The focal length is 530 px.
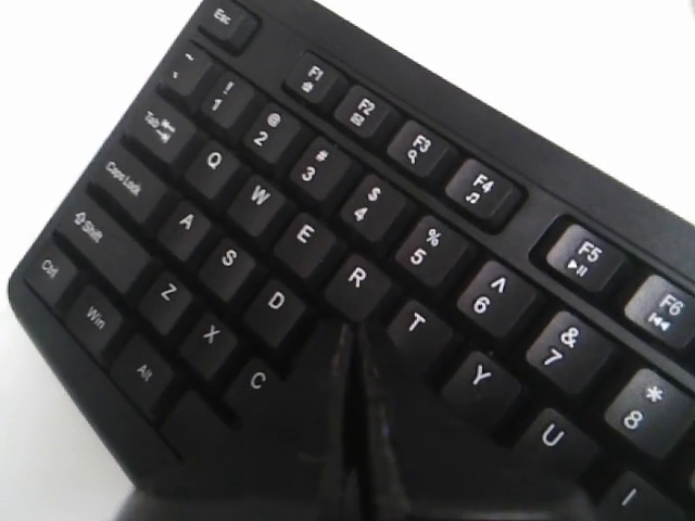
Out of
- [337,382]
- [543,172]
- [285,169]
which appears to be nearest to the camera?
[337,382]

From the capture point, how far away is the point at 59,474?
0.576 feet

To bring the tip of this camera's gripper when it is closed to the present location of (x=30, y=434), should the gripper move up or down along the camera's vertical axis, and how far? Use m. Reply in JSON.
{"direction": "down", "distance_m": 0.032}

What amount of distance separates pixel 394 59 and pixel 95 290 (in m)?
0.11

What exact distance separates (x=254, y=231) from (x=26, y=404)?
0.11 metres

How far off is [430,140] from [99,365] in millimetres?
119

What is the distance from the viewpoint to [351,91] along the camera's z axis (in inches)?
5.81

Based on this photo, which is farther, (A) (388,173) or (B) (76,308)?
(B) (76,308)

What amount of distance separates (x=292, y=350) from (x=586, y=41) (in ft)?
0.40

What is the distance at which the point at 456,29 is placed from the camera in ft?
0.55

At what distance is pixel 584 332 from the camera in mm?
119

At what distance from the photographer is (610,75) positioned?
0.15 m

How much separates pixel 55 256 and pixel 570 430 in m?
0.16

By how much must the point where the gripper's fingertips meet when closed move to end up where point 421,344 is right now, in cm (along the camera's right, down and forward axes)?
(1.7, -0.8, 1.0)

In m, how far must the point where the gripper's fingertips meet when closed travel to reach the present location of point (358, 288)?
0.03

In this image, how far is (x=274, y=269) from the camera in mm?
148

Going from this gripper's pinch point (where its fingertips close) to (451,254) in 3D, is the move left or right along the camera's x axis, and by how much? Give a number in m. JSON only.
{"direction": "right", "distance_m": 0.024}

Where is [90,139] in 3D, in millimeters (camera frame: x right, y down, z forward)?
(-92, -36, 195)

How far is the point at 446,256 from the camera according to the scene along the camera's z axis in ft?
0.43

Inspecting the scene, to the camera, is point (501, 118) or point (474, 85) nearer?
point (501, 118)

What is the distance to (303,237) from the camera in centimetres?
14.5

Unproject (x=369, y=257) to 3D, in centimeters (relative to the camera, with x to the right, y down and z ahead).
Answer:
(0.6, 0.5, 14.0)

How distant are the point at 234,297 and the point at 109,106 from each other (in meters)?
0.10

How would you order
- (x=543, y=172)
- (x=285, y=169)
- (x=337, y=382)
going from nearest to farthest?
(x=337, y=382) → (x=543, y=172) → (x=285, y=169)

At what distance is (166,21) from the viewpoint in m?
0.19

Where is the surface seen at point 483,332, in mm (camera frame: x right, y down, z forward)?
(32, 22, 126)

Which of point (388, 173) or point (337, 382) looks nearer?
point (337, 382)
